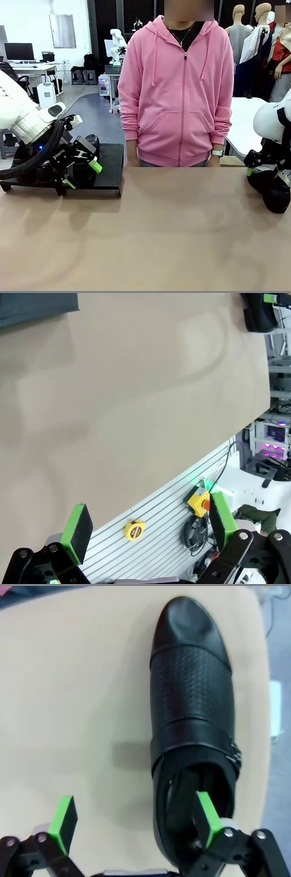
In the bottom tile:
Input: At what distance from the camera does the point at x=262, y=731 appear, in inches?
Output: 9.4 inches
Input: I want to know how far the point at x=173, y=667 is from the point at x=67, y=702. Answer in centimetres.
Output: 12.7 centimetres
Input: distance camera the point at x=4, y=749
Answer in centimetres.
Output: 24.9 centimetres
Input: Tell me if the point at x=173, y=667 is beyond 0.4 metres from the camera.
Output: no
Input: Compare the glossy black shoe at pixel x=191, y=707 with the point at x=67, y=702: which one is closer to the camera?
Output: the glossy black shoe at pixel x=191, y=707
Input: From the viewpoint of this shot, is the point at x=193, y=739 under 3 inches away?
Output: no
